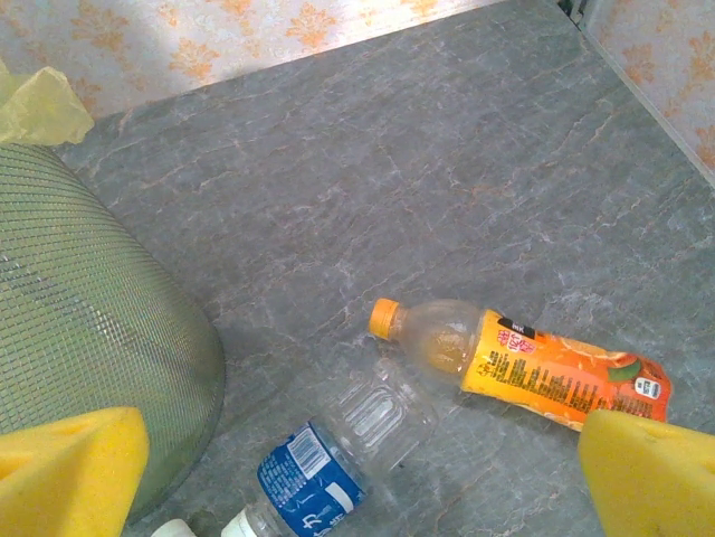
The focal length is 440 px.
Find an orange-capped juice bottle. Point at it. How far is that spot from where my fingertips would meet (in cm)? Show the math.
Where the fingertips would meet: at (363, 429), depth ≈ 9.3 cm
Orange-capped juice bottle: at (560, 377), depth ≈ 28.7 cm
Ahead = object depth - fingertip depth = 28.7 - 9.3 = 19.4 cm
Right of the fingertips ≈ 13.1 cm
Down from the fingertips ≈ 3.9 cm
Straight-line distance = √(ahead² + right² + down²) = √(19.4² + 13.1² + 3.9²) = 23.7 cm
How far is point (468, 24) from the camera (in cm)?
54.0
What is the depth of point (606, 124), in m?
0.450
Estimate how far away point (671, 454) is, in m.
0.071
